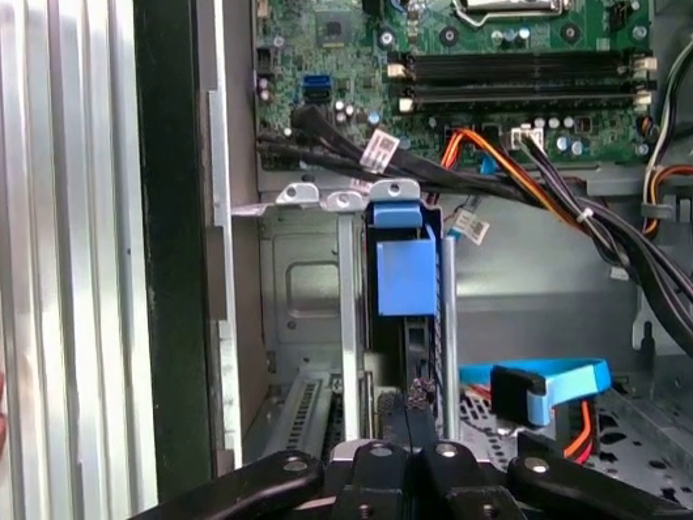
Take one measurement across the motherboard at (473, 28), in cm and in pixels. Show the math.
Actual size ≈ 24.4 cm
Edge pixels: (255, 28), (649, 28)
Size in the image = 649 - 255 = 394 px
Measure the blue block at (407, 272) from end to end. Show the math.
Actual size ≈ 2.6 cm
Edge pixels: (407, 241), (407, 315)
Size in the image = 315 - 241 = 74 px
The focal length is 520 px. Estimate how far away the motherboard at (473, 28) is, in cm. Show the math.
Distance from the camera = focal length · actual size / size in the image = 520 · 24.4 / 394 = 32.2 cm
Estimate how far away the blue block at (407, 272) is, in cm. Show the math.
Distance from the camera = focal length · actual size / size in the image = 520 · 2.6 / 74 = 18.3 cm
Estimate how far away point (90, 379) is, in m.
0.344
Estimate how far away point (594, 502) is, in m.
0.097
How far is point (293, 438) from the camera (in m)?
0.249
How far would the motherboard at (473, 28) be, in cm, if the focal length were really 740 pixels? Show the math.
Distance from the camera = focal length · actual size / size in the image = 740 · 24.4 / 394 = 45.8 cm
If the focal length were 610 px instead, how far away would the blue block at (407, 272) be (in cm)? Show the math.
Distance from the camera = focal length · actual size / size in the image = 610 · 2.6 / 74 = 21.4 cm
